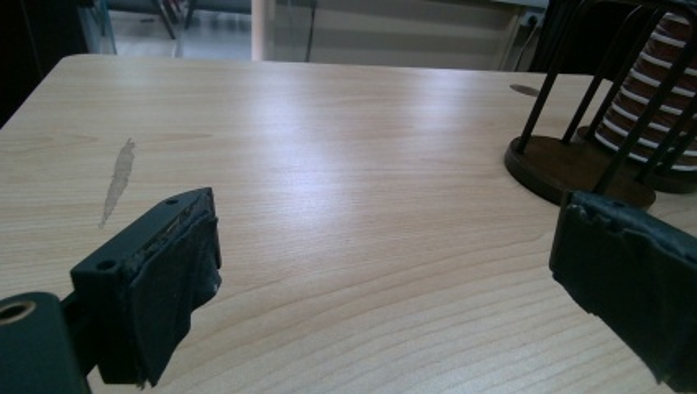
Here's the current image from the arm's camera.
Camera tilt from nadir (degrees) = 55
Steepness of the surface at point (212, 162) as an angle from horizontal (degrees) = 0
